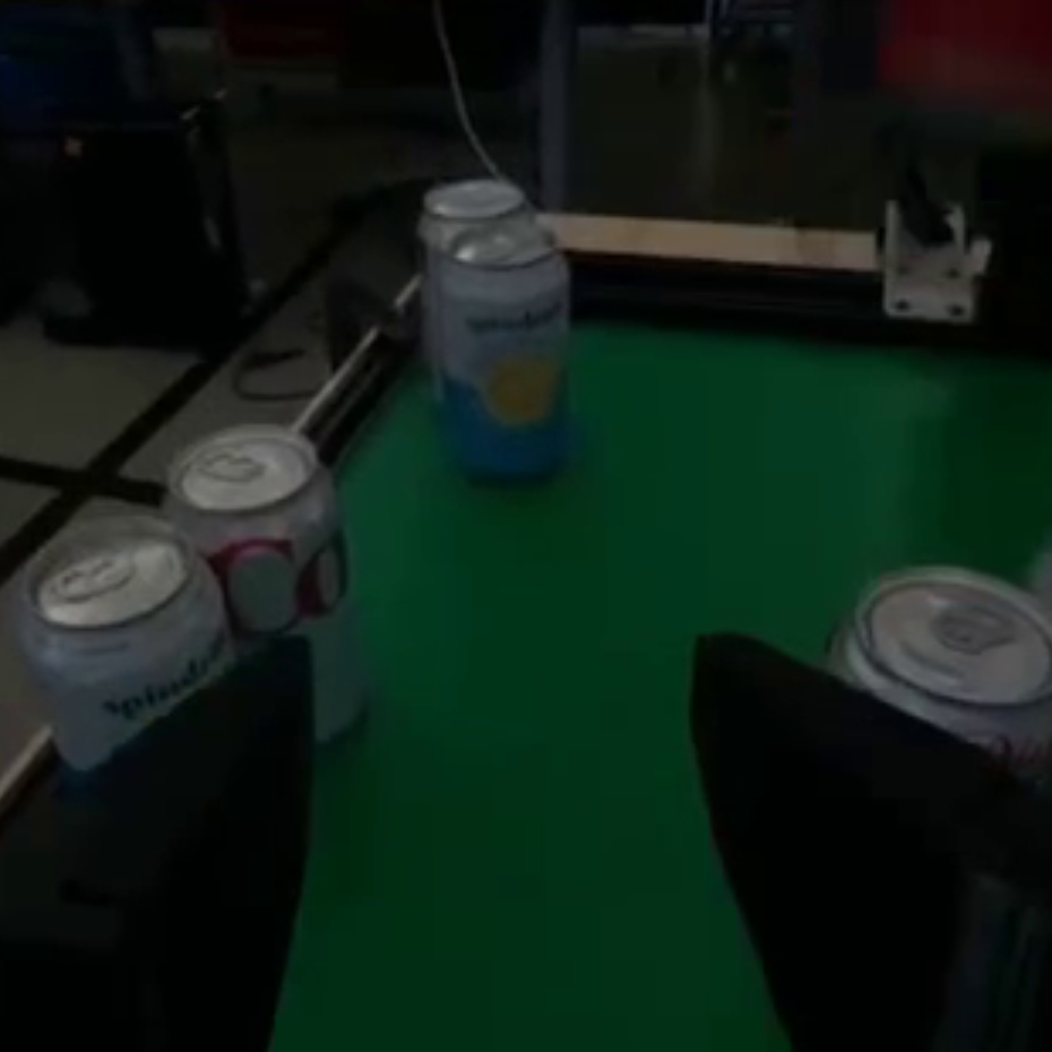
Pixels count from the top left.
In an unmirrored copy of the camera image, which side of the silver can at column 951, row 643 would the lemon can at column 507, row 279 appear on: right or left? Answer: left
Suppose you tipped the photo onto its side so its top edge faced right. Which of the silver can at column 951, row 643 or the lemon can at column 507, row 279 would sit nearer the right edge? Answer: the lemon can
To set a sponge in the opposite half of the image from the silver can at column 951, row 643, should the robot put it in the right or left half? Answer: left
